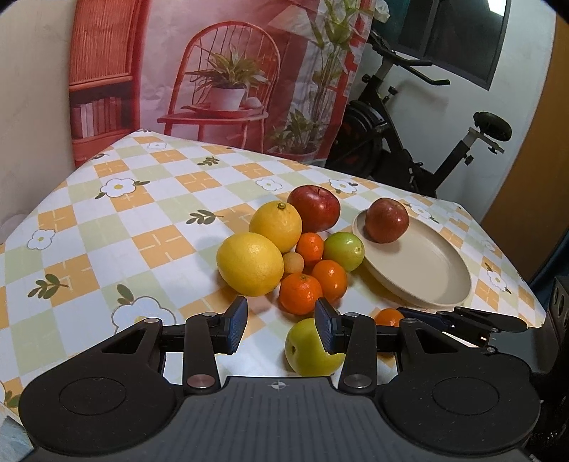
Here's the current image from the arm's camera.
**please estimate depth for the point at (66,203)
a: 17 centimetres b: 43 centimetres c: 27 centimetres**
c

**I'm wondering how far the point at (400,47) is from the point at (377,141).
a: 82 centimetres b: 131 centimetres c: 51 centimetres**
a

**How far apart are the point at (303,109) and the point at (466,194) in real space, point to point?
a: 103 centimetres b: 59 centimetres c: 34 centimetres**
a

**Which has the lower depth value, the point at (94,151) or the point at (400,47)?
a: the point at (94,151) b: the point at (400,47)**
a

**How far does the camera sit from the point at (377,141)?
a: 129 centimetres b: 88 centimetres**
a

